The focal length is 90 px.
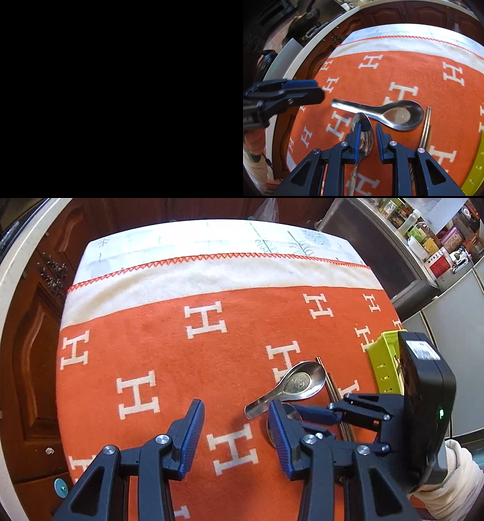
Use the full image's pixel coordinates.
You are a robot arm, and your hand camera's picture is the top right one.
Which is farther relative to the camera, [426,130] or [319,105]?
[319,105]

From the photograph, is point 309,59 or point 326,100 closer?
point 326,100

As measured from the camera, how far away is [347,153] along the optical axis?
70 millimetres

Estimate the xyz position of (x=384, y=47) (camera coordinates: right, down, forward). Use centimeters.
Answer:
(4.0, -13.8, 19.5)

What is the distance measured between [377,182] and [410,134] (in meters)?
0.08

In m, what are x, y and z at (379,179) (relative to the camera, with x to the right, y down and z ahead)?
(0.016, 0.106, 0.097)

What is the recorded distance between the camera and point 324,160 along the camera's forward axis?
0.06m

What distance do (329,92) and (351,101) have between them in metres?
0.08

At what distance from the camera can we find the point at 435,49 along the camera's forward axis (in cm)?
13.5

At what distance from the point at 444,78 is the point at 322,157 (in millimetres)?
193

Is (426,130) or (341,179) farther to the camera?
(426,130)

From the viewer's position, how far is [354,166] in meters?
0.12

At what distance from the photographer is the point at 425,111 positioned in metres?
0.11

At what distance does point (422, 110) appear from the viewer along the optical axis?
10.4cm

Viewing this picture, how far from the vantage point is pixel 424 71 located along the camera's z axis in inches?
5.13

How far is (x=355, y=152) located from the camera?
7.2 centimetres

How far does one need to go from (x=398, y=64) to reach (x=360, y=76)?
80 mm

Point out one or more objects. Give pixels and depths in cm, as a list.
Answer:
- dinner spoon [363, 134]: 11.5 cm
- soup spoon [393, 114]: 12.3 cm
